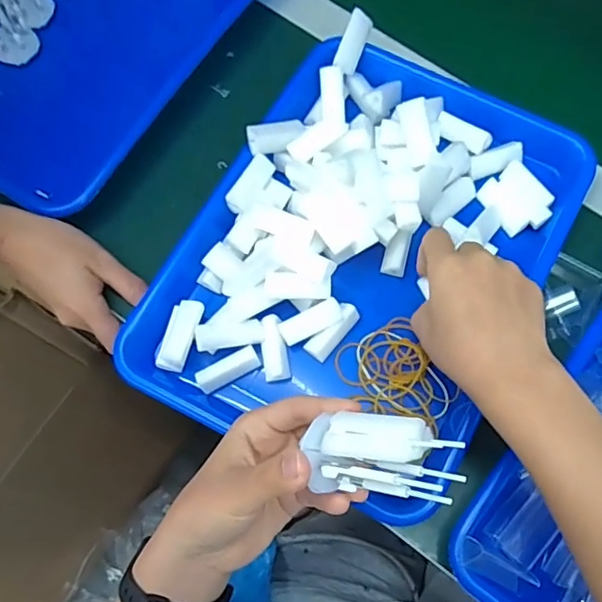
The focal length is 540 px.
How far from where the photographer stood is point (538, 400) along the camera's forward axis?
0.271 metres

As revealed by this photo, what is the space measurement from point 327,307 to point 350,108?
0.622 feet

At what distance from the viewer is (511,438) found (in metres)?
0.274

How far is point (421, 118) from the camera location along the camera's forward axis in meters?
0.412

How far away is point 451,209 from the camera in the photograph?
42.9 cm

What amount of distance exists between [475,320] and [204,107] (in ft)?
1.040

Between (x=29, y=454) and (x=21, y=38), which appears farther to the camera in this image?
(x=29, y=454)

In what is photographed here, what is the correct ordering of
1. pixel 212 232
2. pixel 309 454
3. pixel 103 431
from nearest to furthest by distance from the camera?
pixel 309 454
pixel 212 232
pixel 103 431

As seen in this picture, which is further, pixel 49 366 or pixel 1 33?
pixel 49 366

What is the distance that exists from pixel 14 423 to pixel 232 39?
0.433m

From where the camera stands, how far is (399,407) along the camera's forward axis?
14.86 inches

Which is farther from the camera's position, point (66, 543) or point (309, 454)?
point (66, 543)

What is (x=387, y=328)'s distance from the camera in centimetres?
40.1

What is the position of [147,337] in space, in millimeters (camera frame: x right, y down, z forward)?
(-106, 29, 400)

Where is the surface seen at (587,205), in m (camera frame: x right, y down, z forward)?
(0.240, -0.078, 0.442)

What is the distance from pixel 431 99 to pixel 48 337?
16.66 inches

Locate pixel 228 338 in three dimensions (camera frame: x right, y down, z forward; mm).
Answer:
(-50, 29, 400)

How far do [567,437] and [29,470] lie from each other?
1.949ft

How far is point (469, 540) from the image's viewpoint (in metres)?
0.321

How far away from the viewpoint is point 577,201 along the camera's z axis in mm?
408

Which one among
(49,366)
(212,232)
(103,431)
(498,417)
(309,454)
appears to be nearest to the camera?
(309,454)

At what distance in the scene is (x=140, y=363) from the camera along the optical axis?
1.295ft

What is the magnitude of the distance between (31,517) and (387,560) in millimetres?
448
